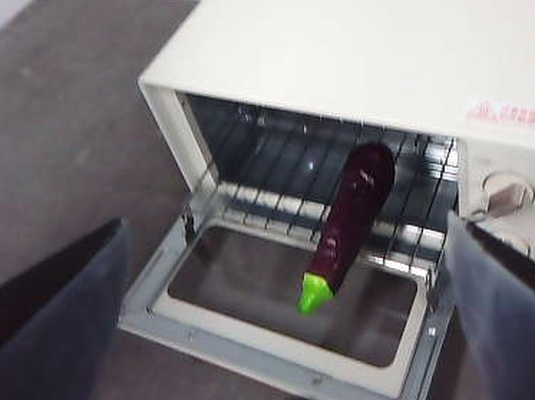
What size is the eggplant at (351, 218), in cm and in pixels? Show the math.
True size ~ 14.8 cm
Endpoints: (320, 304), (380, 144)
Size in the image = sqrt((380 - 320)**2 + (304 - 144)**2) = 171 px
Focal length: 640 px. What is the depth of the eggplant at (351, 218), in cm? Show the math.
Distance from the camera = focal length * true size / size in the image = 640 * 14.8 / 171 = 55.4 cm
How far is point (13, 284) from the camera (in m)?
0.097
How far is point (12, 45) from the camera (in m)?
1.019
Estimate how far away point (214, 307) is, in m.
0.633
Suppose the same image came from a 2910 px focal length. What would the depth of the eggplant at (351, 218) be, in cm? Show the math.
Distance from the camera = focal length * true size / size in the image = 2910 * 14.8 / 171 = 251.9 cm
